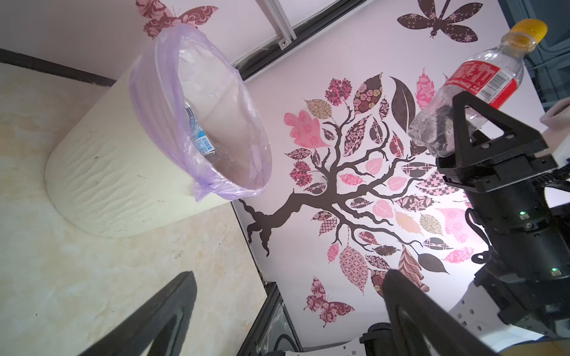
Q: Can you tell if pixel (73, 257) is closer to the camera than pixel (166, 147)? Answer yes or no.
A: No
Q: In this image, is pixel (164, 253) over 100 centimeters away from the camera? Answer yes or no.
A: No
Q: Is pixel (389, 88) at less than 30 centimeters from the camera? Answer yes or no.
A: No
Q: Which sits further from the lens, pixel (162, 101) or pixel (406, 108)?
A: Pixel (406, 108)
Q: Estimate the distance between the camera and pixel (145, 141).
A: Around 20.9 centimeters
Q: How much is the distance from pixel (406, 108) to pixel (166, 147)?
A: Around 64.6 centimeters
